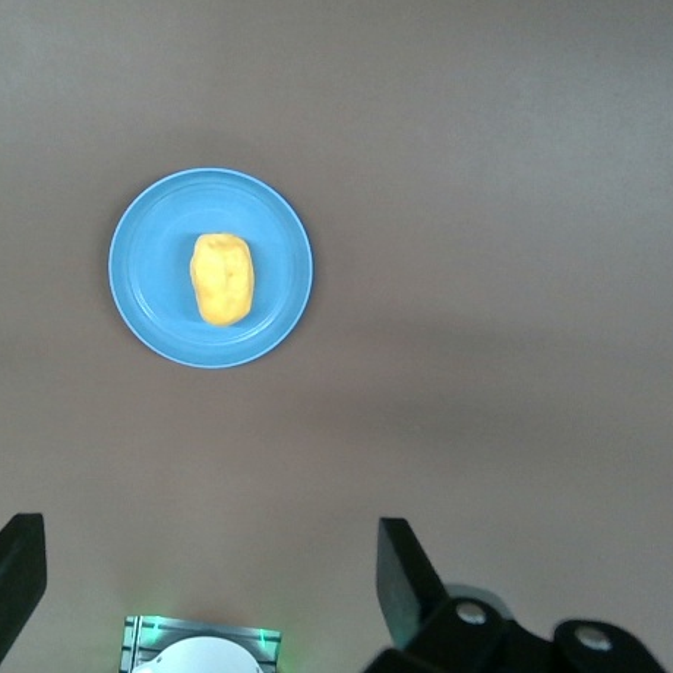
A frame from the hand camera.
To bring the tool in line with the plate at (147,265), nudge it left.
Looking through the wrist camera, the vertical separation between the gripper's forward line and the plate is 7.1 cm up.
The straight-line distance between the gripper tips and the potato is 38.3 cm.
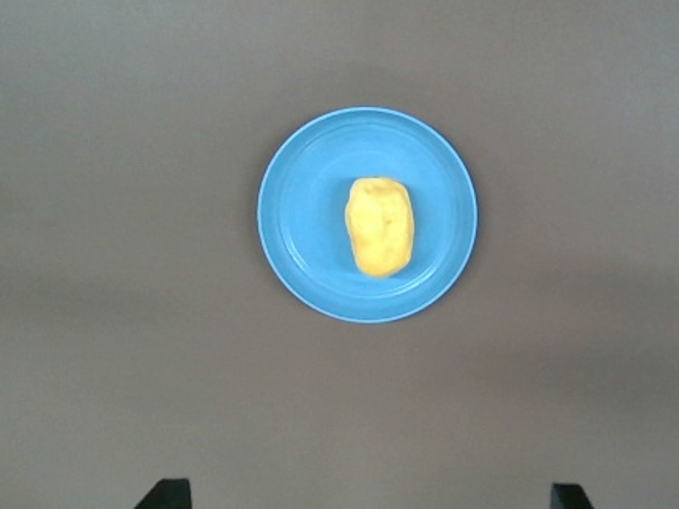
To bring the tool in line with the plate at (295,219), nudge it left.
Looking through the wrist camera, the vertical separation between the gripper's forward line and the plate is 6.4 cm up.
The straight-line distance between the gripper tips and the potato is 38.3 cm.
